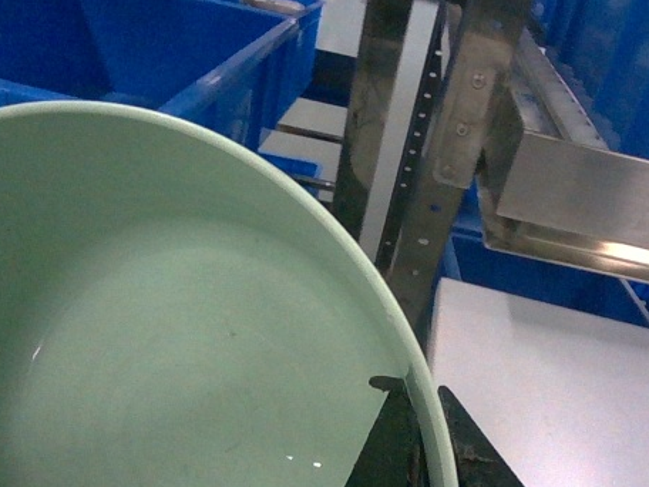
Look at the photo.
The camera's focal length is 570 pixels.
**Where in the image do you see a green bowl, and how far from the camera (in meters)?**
(115, 389), 0.125 metres

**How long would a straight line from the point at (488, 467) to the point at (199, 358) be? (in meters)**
0.069

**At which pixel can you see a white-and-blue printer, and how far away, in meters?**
Not in the image.

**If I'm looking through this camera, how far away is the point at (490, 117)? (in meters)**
0.536

